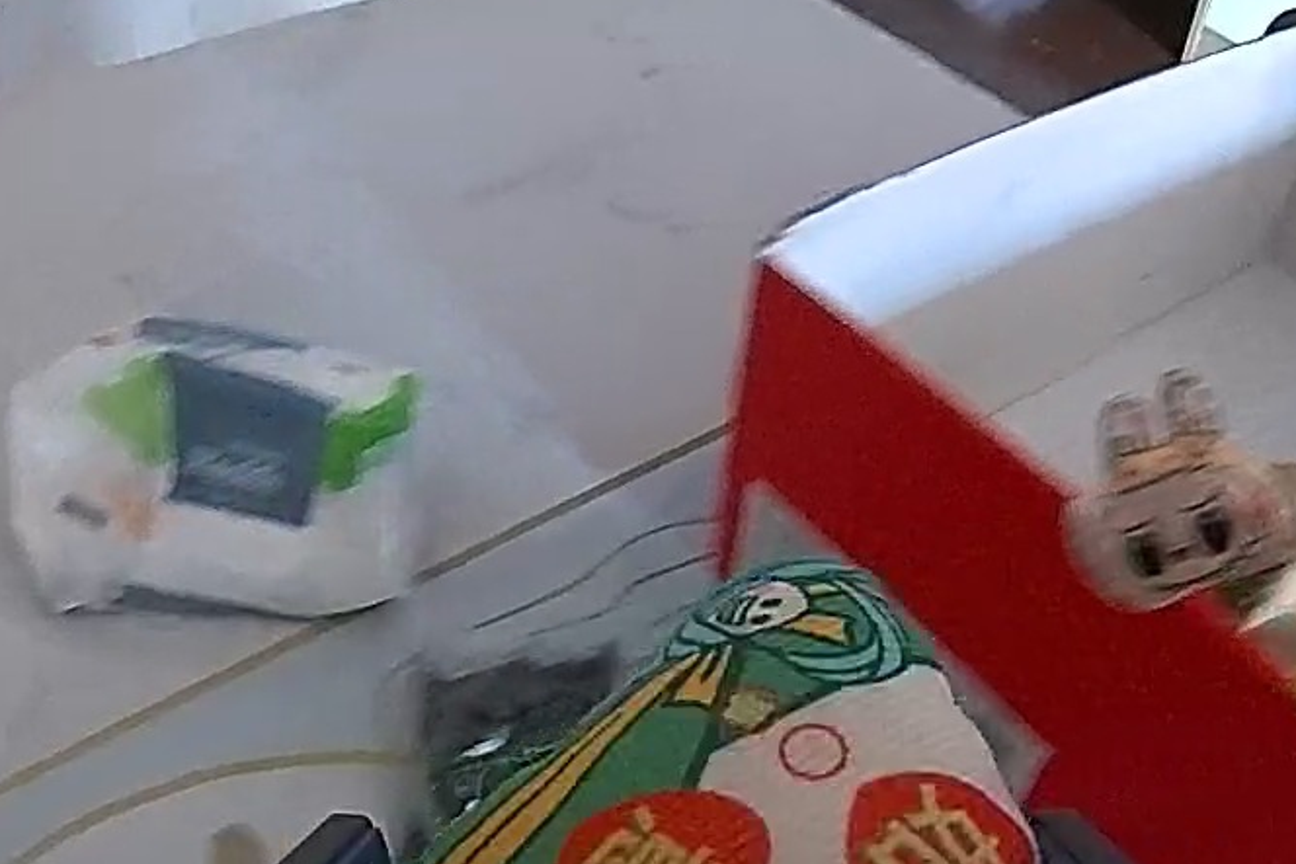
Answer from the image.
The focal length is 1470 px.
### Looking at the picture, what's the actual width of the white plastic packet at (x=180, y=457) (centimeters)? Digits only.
7.1

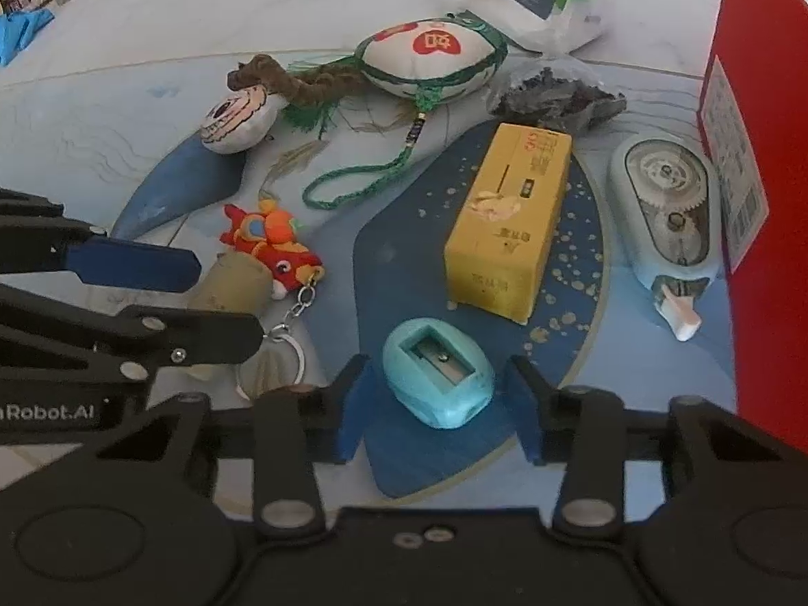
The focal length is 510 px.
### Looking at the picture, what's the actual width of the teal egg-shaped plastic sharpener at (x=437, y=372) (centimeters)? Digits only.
3.8

